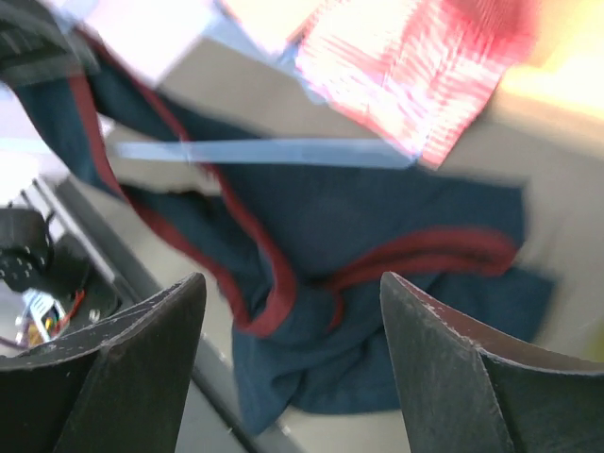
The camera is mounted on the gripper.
Prompt: Not the pixel distance, the real one: how far is pixel (129, 41) from pixel (104, 277)?
Response: 48.3 cm

Prompt: Not the pixel distance, the real one: how far is pixel (104, 185) from pixel (357, 280)?
Response: 23.9 cm

Prompt: Not the pixel distance, the real one: how far is pixel (310, 207) from pixel (117, 185)?
Response: 17.1 cm

Prompt: Say the depth of pixel (310, 207).
Response: 36.2 cm

